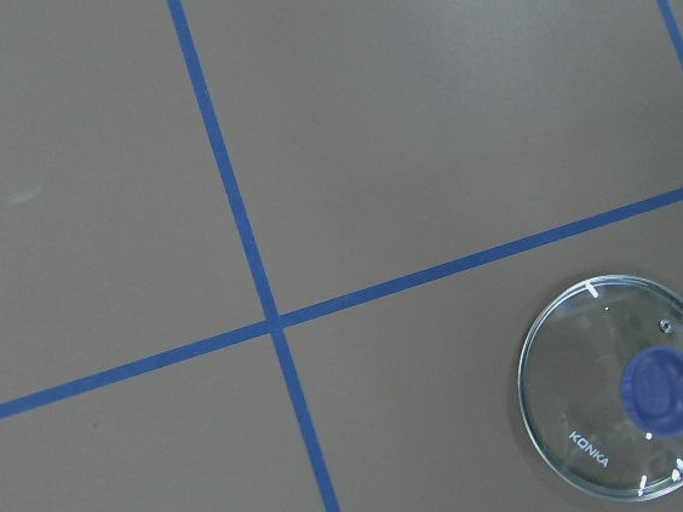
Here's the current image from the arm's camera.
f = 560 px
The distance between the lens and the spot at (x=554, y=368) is forty-five centimetres.
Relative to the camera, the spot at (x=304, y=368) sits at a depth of forty-three centimetres.
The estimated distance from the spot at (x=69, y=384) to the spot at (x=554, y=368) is thirty-seven centimetres.
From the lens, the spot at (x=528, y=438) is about forty-four centimetres away.
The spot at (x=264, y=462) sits forty-two centimetres from the camera.
